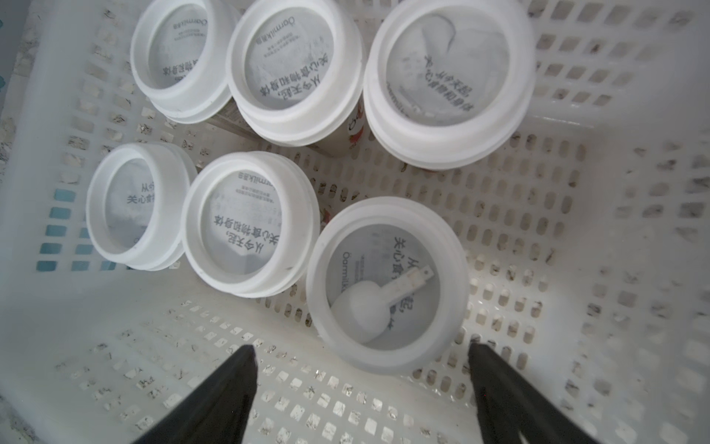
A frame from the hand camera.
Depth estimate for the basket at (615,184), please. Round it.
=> 14cm
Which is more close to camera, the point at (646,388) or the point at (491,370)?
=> The point at (491,370)
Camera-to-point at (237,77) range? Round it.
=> 12cm
